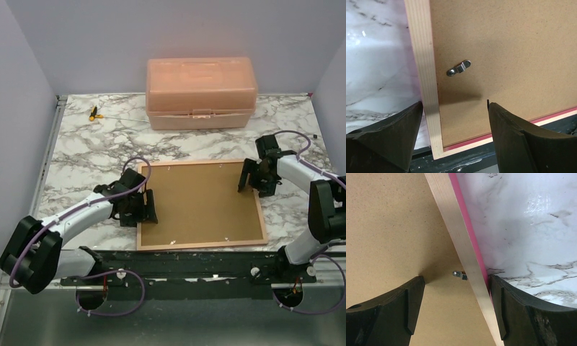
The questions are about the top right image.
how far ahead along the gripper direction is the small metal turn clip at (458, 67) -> Estimated 19 mm.
